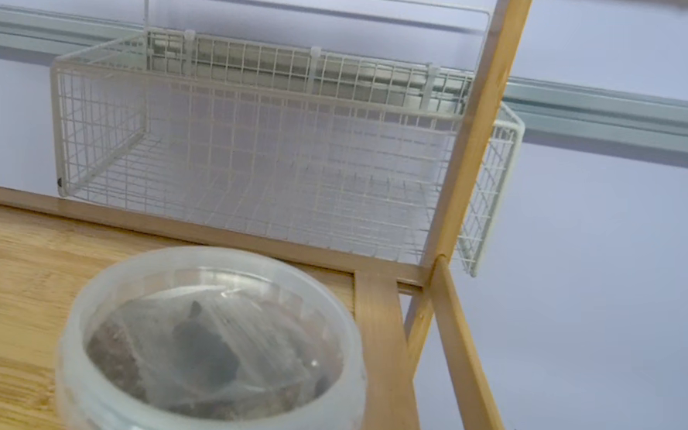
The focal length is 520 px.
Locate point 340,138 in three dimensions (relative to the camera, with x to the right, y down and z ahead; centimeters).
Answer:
(-0.8, -5.9, 45.5)

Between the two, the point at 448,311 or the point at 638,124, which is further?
the point at 638,124

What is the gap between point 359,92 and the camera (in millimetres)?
439

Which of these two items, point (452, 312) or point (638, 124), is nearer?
point (452, 312)

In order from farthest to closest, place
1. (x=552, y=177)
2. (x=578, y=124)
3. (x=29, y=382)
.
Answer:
(x=552, y=177) > (x=578, y=124) > (x=29, y=382)

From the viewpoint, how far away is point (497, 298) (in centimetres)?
52.0

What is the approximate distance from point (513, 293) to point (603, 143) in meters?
0.136

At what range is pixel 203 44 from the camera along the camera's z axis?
1.420 ft

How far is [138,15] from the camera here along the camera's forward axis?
43.3cm

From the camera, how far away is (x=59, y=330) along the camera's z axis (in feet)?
0.635

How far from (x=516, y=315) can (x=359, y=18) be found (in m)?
0.287

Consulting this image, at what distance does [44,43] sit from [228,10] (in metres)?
0.167

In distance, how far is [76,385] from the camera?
85 millimetres

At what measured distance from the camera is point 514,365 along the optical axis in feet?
1.781

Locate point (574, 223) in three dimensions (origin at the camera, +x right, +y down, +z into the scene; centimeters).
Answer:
(18.5, 0.9, 49.2)

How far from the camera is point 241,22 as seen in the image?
1.436ft

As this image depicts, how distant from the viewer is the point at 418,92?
0.438 m

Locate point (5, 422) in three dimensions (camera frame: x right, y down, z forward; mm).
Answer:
(-110, 63, 148)

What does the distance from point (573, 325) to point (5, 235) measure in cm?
47.8

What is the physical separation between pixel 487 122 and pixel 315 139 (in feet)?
0.658

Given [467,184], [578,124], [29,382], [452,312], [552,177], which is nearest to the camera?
[29,382]

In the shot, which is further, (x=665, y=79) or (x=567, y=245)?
(x=567, y=245)

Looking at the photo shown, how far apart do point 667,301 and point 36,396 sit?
1.684ft
